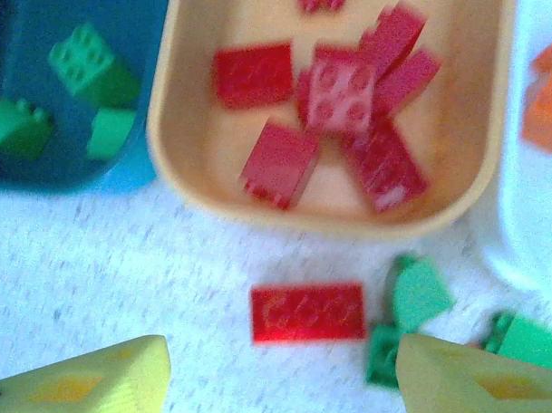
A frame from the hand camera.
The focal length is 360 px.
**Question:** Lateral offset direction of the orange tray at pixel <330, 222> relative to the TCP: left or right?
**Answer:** Right.

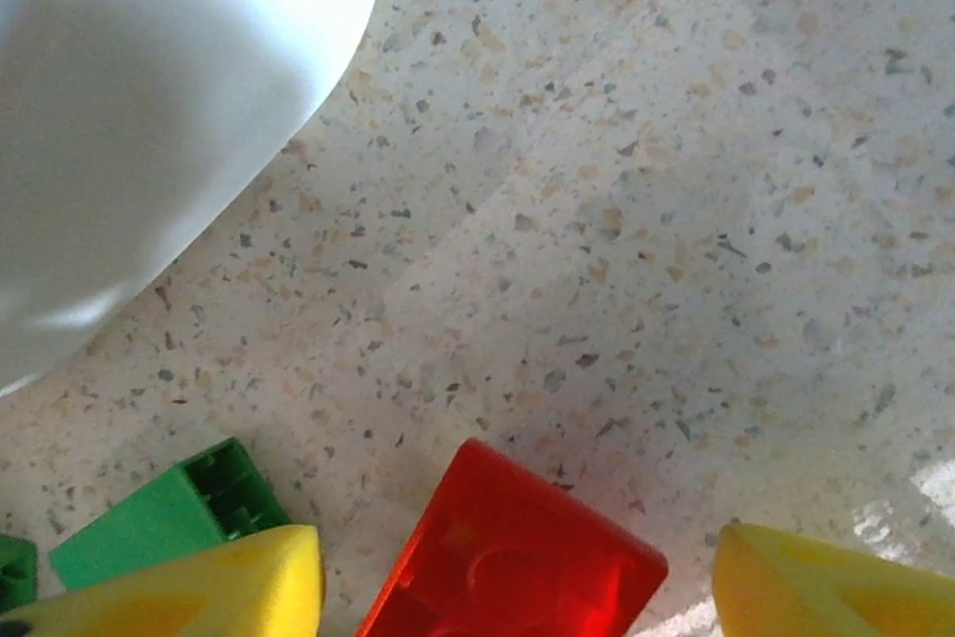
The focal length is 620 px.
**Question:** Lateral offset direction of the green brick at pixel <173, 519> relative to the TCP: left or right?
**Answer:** Left.

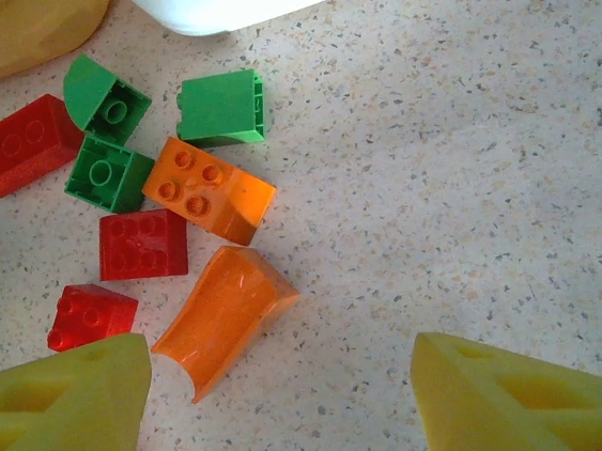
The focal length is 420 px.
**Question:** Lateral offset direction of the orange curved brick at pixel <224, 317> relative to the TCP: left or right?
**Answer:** Left.

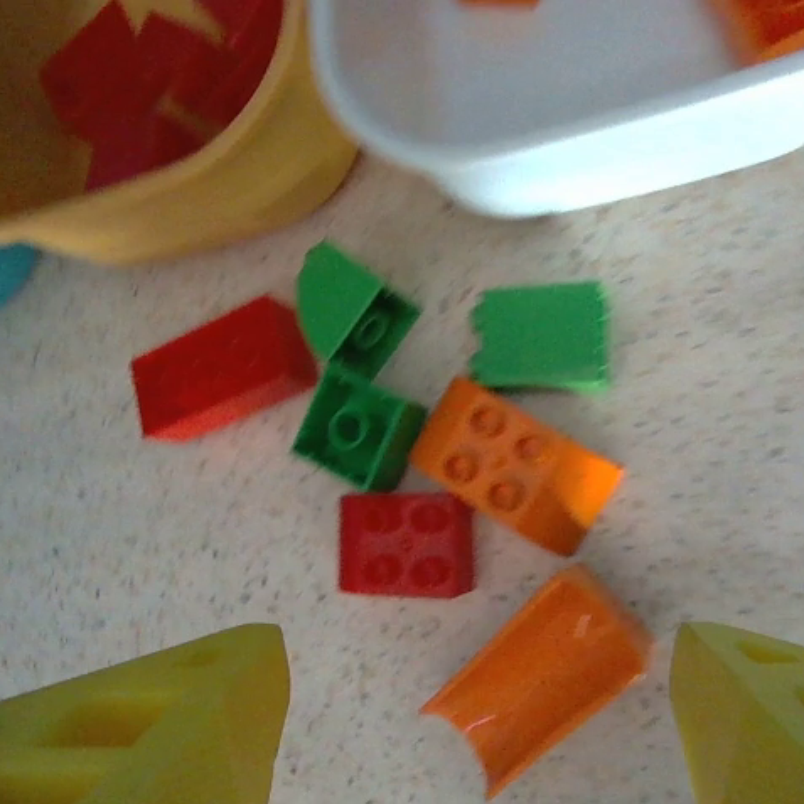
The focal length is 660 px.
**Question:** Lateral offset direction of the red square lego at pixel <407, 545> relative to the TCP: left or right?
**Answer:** Left.

